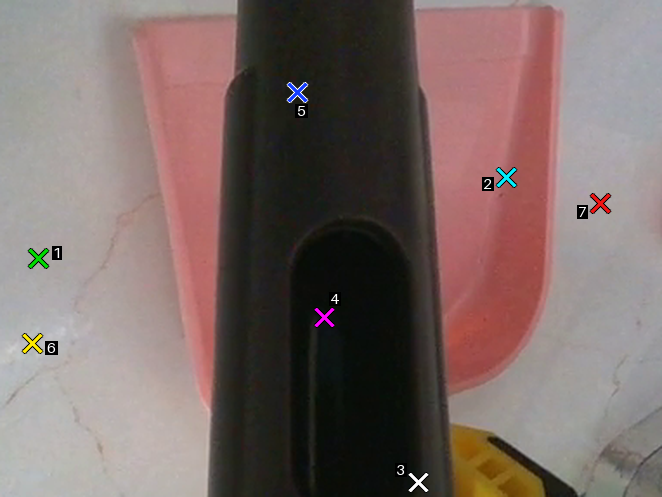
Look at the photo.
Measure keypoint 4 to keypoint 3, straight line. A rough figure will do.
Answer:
23 mm
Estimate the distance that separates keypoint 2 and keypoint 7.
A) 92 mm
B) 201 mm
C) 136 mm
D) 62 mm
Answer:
D
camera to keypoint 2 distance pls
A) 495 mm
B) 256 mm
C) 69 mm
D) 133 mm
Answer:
B
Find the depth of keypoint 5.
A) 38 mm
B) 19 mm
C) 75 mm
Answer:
C
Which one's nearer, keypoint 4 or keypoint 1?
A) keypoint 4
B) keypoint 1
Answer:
A
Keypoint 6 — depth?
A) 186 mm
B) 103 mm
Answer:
A
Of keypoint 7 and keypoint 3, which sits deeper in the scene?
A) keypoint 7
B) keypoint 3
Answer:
A
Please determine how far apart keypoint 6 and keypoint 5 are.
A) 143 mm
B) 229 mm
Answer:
A
